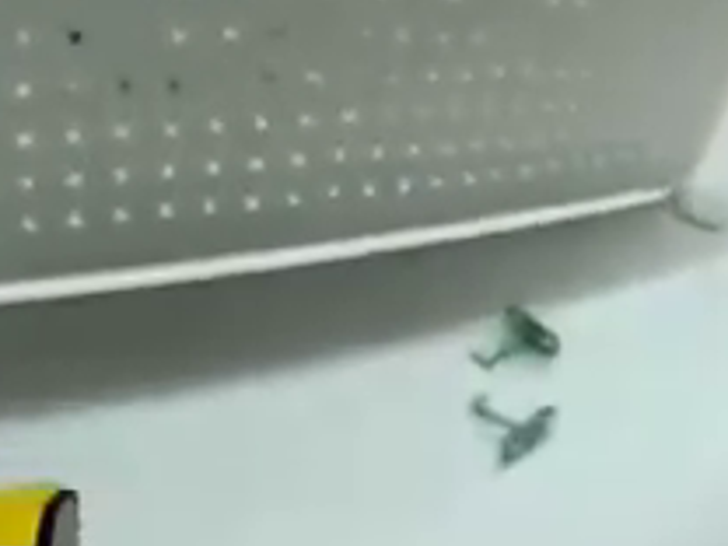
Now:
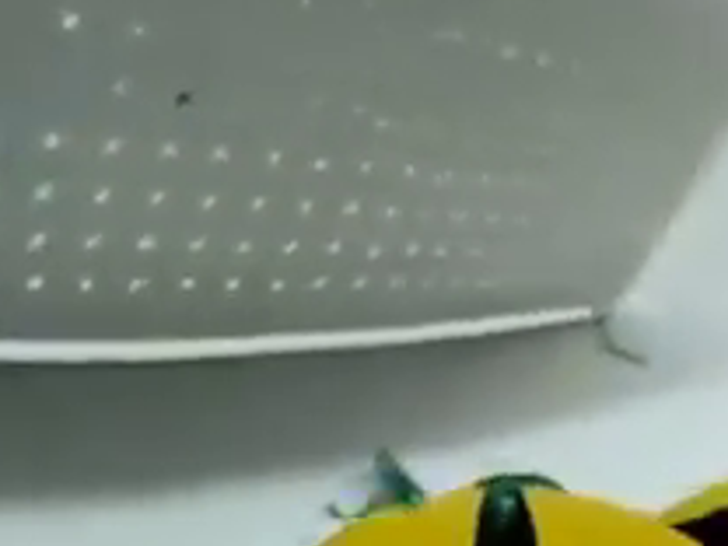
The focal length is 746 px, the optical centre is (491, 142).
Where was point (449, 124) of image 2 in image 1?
[526, 32]
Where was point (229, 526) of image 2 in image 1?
[396, 377]
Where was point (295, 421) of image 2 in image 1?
[435, 295]
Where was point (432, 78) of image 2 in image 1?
out of view
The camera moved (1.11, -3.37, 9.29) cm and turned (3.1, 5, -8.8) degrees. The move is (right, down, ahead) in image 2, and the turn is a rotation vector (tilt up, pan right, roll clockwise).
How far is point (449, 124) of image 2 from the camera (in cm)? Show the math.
In image 1: (526, 32)
Lens distortion: small
Corrected for the turn = (526, 32) rotated by (-3.1, -5, 8.8) degrees = (474, 75)
Shift in y = 75 - 124 = -49 px
Pixels from centre = 75 - 142 = -67 px
Depth = (focal length * move down - pixels from centre * move ahead) / shift = (746 * (-3.37) - (-67) * 9.29) / (-49) = (-2514.02 - (-622.43)) / (-49) = -1891.59 / (-49) = 38.6 cm
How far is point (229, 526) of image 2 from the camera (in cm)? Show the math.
In image 1: (396, 377)
Lens distortion: too large to triangulate
Depth by eye ≈ 28.6 cm
